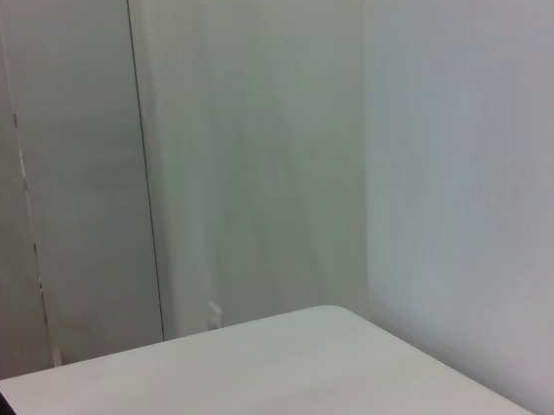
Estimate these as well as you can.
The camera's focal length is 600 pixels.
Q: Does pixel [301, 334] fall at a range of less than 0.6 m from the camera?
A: no
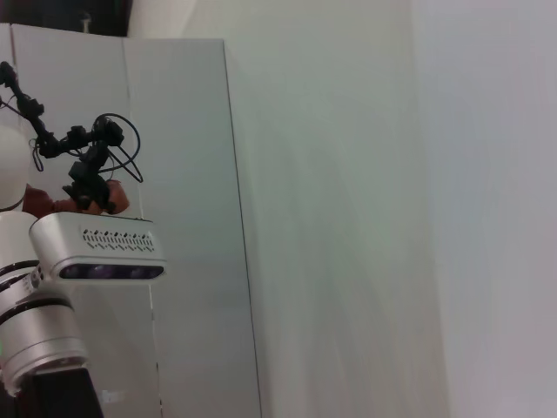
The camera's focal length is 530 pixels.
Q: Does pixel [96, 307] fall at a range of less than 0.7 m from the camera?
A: no
